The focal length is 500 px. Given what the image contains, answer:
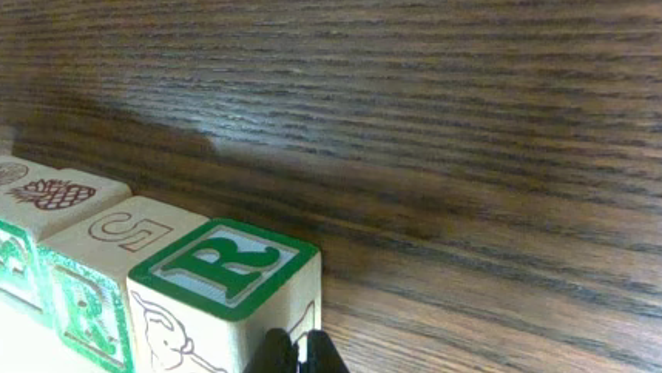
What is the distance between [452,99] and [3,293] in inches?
4.80

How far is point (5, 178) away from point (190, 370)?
8.7cm

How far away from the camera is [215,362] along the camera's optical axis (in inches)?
3.58

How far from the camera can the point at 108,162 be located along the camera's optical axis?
0.137 metres

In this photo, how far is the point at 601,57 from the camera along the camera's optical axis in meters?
0.074

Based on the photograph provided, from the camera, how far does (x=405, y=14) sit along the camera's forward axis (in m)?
0.084

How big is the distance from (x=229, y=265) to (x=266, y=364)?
0.029 m

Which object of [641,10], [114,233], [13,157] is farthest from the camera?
[13,157]

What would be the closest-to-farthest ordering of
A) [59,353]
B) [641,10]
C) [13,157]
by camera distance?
[641,10]
[13,157]
[59,353]

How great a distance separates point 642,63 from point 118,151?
0.119 meters

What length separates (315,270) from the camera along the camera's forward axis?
0.108 metres

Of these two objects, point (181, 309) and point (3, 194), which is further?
point (3, 194)

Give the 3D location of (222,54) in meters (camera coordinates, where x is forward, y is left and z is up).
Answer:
(0.105, 0.023, 0.028)

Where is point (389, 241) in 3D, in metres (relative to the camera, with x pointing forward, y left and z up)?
(0.101, -0.011, -0.011)

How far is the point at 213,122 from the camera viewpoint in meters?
0.113

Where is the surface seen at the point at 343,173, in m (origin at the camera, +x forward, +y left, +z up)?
(0.101, -0.002, 0.003)

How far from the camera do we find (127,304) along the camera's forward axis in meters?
0.099

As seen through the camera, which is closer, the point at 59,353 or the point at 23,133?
the point at 23,133

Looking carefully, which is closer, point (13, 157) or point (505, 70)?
point (505, 70)

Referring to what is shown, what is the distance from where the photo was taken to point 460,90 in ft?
0.277

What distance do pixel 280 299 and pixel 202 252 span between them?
0.070 feet

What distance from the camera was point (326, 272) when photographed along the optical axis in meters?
0.112
